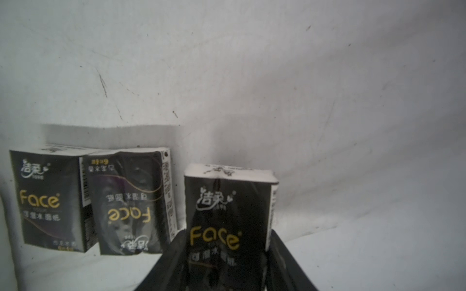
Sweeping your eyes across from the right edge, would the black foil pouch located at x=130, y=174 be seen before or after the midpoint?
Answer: after
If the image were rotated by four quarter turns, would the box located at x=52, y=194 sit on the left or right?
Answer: left
